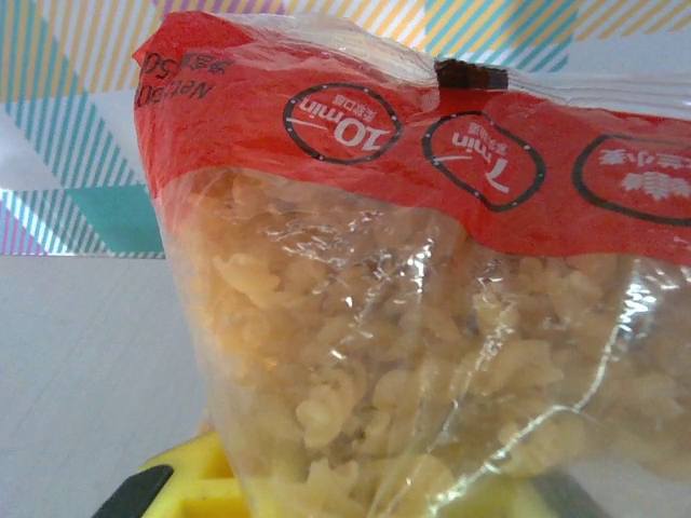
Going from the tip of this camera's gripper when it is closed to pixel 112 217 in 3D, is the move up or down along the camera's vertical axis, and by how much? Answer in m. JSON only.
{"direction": "up", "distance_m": 0.079}

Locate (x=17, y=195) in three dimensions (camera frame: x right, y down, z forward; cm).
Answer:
(-32.8, -6.6, 42.7)

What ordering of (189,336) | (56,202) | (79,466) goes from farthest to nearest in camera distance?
(56,202) > (189,336) > (79,466)

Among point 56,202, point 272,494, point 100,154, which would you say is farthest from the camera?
point 56,202

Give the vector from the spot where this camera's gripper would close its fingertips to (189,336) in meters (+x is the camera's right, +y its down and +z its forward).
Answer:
(-0.088, 0.008, 0.149)

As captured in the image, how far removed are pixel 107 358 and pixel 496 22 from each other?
0.304 meters

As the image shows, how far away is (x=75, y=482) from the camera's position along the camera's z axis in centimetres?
19.2

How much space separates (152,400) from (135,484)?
0.576 ft

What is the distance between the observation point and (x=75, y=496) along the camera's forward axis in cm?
18.8

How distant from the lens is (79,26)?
29.5 centimetres

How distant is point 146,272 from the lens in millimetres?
286

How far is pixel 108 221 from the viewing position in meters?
0.435

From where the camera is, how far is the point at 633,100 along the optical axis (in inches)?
10.77

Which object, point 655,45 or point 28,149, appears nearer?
point 655,45

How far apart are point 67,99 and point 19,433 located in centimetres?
25.7

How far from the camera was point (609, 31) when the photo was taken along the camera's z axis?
0.820ft

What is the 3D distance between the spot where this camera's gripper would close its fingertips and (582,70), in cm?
27.9

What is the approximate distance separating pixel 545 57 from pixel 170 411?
30.0 centimetres

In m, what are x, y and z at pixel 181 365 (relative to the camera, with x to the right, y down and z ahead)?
(-0.086, 0.057, 0.229)

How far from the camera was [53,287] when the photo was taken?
29.1 cm

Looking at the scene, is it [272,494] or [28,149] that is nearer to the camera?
[272,494]

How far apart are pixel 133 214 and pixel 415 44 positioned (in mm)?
310

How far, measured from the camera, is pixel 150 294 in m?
0.271

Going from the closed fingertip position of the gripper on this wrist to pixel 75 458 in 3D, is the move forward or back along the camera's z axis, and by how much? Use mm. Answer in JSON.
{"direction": "forward", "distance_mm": 108}

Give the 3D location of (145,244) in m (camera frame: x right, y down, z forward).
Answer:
(-0.209, -0.017, 0.451)

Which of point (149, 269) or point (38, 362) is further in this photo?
point (149, 269)

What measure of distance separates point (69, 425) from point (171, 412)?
0.177ft
